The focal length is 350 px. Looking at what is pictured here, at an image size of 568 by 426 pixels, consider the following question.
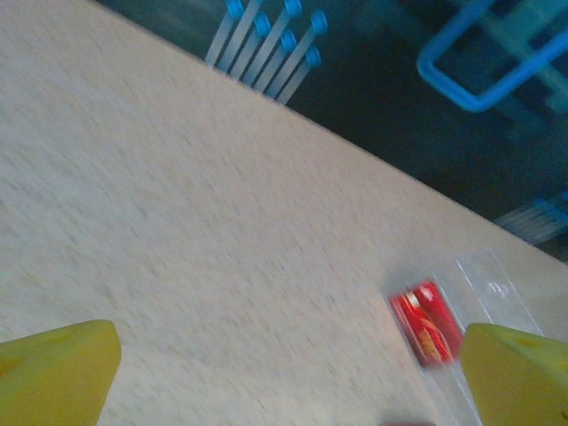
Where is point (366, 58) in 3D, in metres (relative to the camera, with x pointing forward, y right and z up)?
(0.442, 0.107, 0.198)

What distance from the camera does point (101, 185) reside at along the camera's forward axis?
0.304m

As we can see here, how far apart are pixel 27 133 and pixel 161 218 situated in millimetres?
131

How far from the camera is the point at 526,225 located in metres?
0.684

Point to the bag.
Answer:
(497, 284)

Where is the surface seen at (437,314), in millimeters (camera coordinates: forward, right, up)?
(383, 171, -114)

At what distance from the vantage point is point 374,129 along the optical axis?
529 millimetres

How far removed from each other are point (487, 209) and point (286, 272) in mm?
488

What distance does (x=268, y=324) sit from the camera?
323 mm

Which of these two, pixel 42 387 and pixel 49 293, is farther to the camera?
pixel 49 293

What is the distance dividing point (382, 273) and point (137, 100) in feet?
1.161

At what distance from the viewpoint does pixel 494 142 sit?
52.8 cm

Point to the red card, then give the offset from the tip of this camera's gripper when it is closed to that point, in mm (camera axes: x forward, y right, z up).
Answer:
(428, 322), offset (296, 162, -90)

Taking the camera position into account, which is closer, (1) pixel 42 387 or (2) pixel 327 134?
(1) pixel 42 387

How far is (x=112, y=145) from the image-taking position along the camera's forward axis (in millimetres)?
330

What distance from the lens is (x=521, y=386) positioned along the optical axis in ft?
0.230

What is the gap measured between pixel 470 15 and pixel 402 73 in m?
0.094

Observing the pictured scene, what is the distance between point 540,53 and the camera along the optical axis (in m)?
0.418

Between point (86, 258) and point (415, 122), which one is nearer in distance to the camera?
point (86, 258)
